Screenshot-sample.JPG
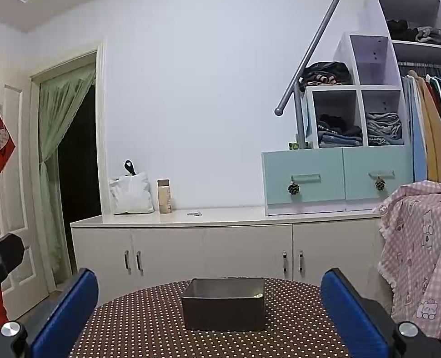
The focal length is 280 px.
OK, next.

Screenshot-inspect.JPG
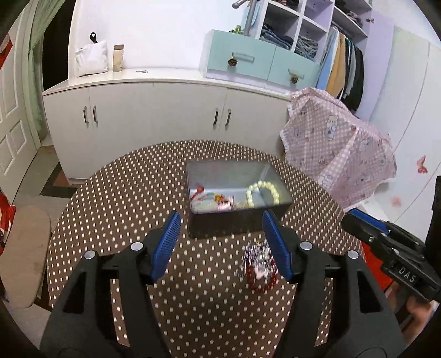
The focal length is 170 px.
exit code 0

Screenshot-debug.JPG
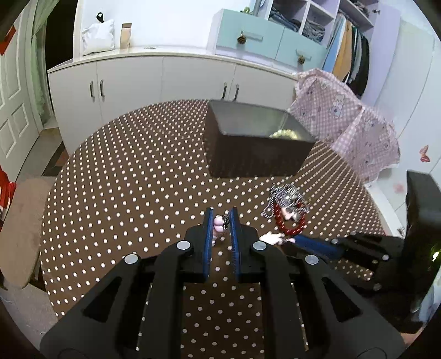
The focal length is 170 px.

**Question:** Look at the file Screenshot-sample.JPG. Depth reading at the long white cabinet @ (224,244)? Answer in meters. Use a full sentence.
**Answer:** Relative to the camera, the long white cabinet @ (224,244) sits at a depth of 1.194 m.

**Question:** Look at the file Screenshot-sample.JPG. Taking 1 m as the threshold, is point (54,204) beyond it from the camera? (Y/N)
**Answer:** Y

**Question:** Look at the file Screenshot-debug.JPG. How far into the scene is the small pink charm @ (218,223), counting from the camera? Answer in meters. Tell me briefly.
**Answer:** The depth at the small pink charm @ (218,223) is 0.123 m.

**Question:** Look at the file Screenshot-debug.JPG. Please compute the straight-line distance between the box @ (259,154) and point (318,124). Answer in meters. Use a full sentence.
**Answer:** A string stretched from the box @ (259,154) to point (318,124) would measure 0.813 m.

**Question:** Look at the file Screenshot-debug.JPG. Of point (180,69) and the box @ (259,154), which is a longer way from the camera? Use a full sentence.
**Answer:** From the camera's viewpoint, the farther of point (180,69) and the box @ (259,154) is point (180,69).

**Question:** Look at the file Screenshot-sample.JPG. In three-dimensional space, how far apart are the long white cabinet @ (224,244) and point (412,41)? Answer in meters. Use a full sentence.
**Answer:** A straight line from the long white cabinet @ (224,244) to point (412,41) would be 1.446 m long.

